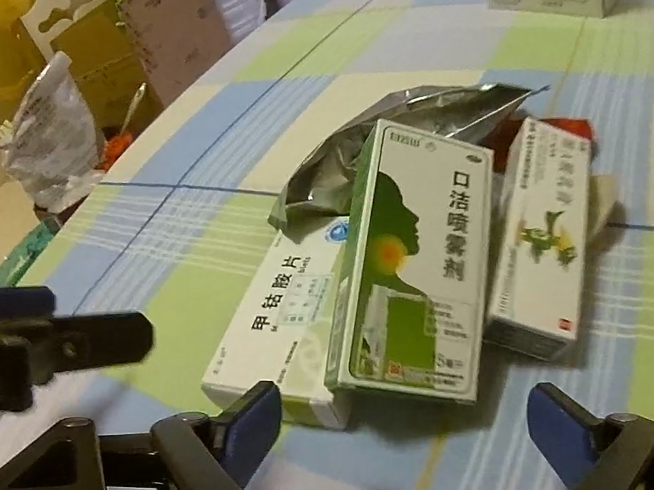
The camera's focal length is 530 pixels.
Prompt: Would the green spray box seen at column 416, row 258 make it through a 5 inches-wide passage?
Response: Yes.

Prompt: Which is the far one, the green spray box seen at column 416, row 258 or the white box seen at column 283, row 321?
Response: The more distant is the white box.

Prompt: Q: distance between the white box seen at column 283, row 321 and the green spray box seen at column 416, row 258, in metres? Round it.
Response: roughly 0.08 metres

